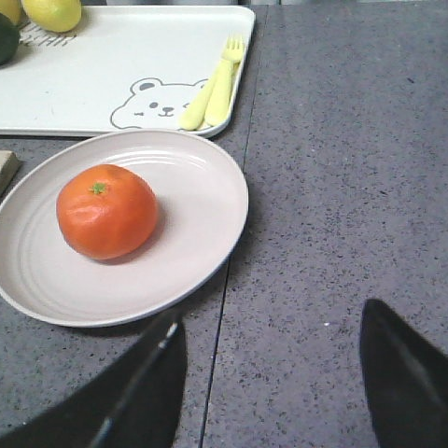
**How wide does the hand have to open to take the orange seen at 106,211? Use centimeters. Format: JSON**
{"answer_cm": 7.0}

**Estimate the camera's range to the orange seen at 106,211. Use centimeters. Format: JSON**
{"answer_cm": 32.8}

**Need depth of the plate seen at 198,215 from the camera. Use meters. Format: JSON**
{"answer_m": 0.374}

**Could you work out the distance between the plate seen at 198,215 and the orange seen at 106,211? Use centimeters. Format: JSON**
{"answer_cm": 7.3}

